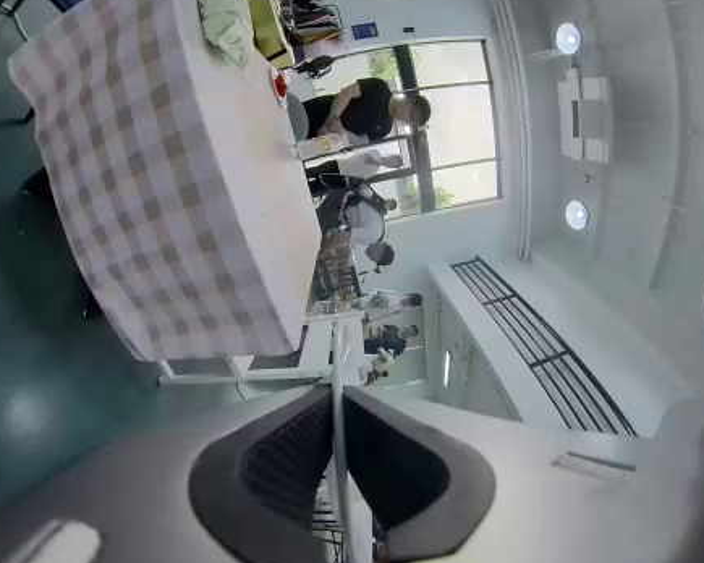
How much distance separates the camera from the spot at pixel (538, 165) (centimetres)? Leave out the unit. 411.2
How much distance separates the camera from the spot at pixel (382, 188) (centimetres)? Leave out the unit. 484.9
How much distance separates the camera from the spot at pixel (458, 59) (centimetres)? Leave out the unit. 345.8
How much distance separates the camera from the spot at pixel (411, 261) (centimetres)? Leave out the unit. 544.9
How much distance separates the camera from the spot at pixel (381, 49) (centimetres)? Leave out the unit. 337.9
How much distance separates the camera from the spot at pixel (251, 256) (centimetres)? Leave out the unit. 34.0
